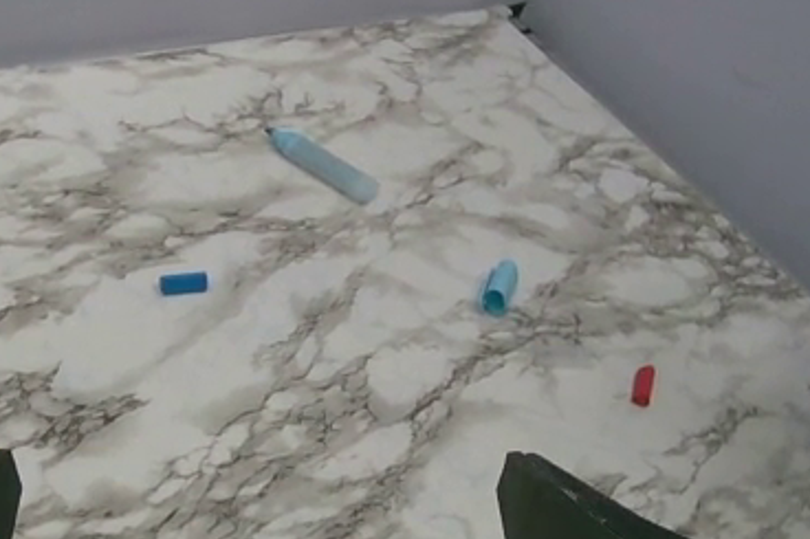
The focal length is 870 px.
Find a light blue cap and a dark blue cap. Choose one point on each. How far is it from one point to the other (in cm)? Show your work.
Light blue cap: at (498, 287), depth ≈ 61.1 cm
Dark blue cap: at (183, 282), depth ≈ 57.0 cm
Offset across the image ≈ 21.8 cm
Depth offset = 61.1 - 57.0 = 4.1 cm
Distance = √(offset across the image² + depth offset²) = √(21.8² + 4.1²) = 22.2 cm
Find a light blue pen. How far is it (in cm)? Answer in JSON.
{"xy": [322, 166], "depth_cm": 67.2}
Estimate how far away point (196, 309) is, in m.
0.56
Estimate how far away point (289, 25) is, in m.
0.80
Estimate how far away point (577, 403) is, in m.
0.58
